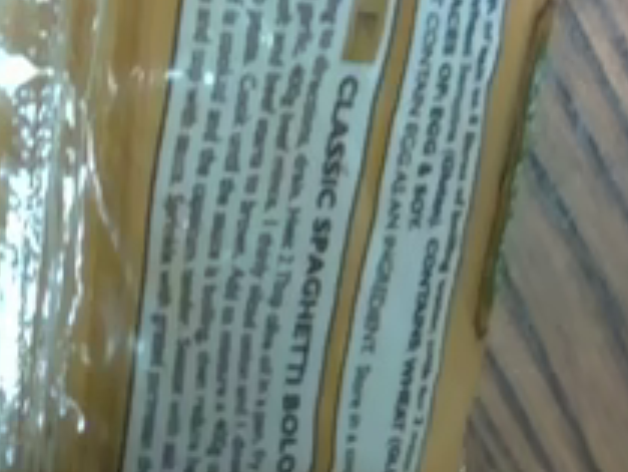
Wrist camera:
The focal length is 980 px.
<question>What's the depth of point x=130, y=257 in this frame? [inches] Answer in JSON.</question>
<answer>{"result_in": 3.3}</answer>
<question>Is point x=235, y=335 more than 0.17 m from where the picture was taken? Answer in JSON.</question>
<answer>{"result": false}</answer>
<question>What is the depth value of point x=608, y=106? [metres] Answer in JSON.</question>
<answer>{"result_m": 0.128}</answer>
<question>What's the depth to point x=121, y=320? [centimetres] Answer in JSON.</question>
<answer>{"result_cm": 8.4}</answer>
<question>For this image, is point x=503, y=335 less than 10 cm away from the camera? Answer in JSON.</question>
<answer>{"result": false}</answer>
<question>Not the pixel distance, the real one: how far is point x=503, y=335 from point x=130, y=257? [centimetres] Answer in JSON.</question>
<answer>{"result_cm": 6.1}</answer>
